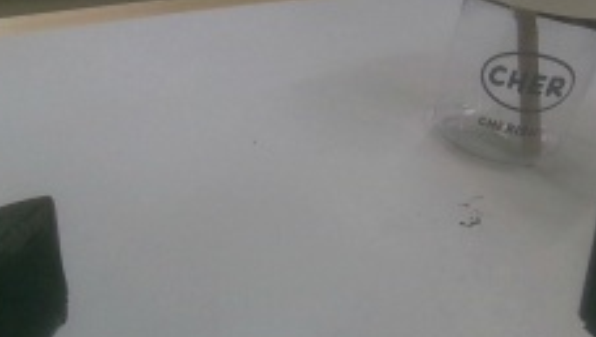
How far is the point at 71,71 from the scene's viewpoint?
13.55 inches

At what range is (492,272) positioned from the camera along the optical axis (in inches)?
9.19

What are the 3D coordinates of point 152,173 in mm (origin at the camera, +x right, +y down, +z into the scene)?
(-68, 3, 262)

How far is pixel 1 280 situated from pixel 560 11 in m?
0.255

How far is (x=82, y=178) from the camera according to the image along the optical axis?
0.251m

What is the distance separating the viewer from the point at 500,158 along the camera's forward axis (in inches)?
12.05

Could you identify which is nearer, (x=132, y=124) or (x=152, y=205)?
(x=152, y=205)

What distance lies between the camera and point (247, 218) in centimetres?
24.2

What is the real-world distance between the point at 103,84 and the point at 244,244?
6.46 inches

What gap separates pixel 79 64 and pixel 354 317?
25.2 cm

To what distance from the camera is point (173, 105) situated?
323 millimetres

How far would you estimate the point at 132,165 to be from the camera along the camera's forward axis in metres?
0.264

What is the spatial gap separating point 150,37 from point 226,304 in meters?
0.268

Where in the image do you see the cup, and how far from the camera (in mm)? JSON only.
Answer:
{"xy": [539, 40], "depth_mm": 268}

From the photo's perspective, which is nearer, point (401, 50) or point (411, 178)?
point (411, 178)

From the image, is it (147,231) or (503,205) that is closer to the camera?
(147,231)

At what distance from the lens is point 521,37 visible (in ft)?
0.884

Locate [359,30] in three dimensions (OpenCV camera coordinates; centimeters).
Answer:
(5.1, -11.6, 48.3)
